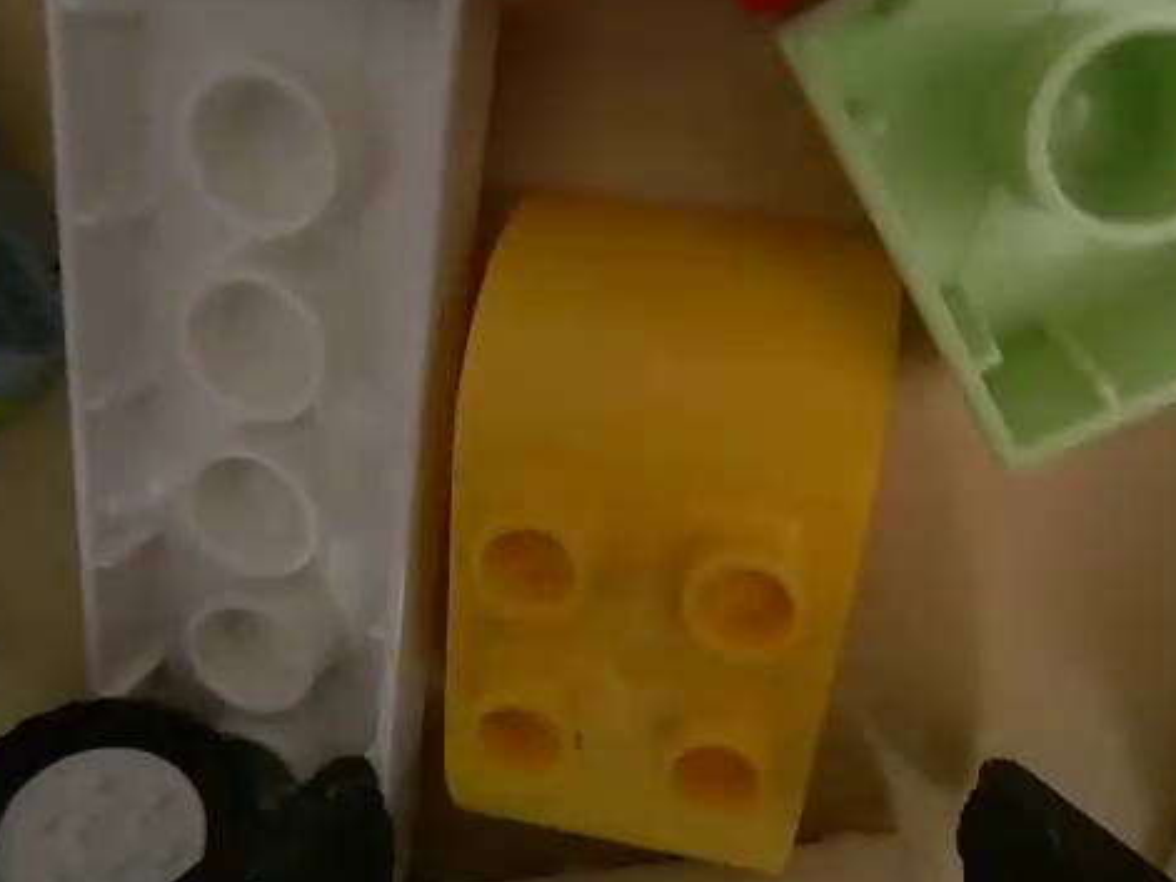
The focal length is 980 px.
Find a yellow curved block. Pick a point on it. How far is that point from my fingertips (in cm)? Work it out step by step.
Where the fingertips would meet: pixel (670, 813), depth ≈ 9.5 cm
Yellow curved block: pixel (655, 428), depth ≈ 7.1 cm
Forward = object depth − fingertip depth = 7.1 − 9.5 = -2.4 cm
Right of the fingertips ≈ -0.1 cm
Down from the fingertips ≈ -3.7 cm
Total distance = √(forward² + right² + down²) = √((-2.4)² + (-0.1)² + (-3.7)²) = 4.4 cm
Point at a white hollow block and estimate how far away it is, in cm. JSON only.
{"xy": [255, 326], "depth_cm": 8.2}
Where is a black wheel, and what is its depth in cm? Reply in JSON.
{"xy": [86, 838], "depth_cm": 8.4}
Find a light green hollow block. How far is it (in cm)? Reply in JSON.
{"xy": [1134, 123], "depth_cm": 6.5}
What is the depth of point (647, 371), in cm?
7.1
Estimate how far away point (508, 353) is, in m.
0.073
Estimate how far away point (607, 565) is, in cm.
7.5
